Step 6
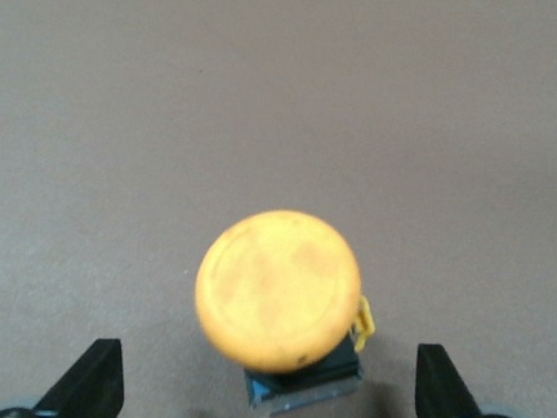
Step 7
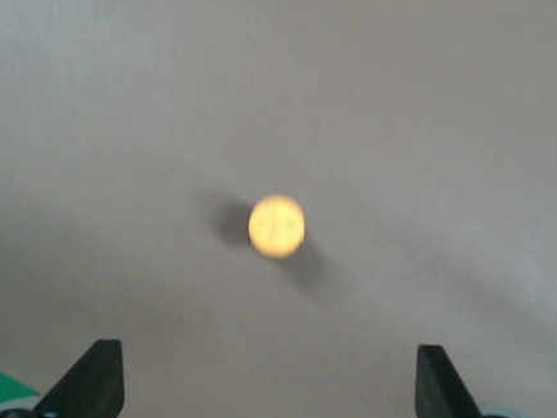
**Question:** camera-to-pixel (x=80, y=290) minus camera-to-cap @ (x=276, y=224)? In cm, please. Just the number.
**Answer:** 6

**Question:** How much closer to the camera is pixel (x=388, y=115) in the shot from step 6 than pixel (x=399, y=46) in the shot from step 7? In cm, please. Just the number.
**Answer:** 21

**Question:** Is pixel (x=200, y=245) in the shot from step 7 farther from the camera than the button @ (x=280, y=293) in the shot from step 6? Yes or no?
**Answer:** yes

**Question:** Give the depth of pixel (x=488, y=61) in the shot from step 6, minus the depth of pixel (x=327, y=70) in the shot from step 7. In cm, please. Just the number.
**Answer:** -20

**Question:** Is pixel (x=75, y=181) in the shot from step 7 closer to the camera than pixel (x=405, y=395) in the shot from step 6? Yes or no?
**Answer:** no

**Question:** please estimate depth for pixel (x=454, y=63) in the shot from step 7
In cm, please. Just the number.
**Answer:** 44

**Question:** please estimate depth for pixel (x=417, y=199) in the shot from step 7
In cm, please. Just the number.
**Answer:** 43

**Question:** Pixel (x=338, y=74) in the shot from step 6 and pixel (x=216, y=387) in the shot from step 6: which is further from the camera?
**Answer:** pixel (x=338, y=74) in the shot from step 6

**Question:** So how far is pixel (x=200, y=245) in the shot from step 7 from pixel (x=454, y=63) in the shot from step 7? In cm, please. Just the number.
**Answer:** 28

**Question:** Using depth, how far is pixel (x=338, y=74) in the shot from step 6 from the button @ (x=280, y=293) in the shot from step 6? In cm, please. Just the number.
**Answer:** 16

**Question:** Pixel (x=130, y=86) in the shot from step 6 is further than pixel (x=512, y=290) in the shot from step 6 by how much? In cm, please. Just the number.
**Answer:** 8

